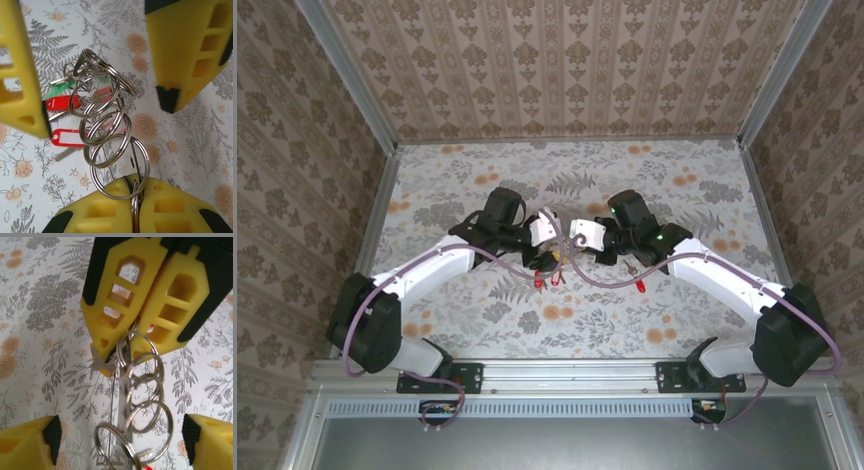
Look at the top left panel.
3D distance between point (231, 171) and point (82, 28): 335 millimetres.
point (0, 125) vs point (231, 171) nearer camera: Point (0, 125).
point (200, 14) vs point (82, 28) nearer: Point (200, 14).
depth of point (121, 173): 250 millimetres.
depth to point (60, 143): 230 millimetres.
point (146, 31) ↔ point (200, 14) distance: 288 millimetres.
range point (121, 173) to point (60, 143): 88 millimetres.
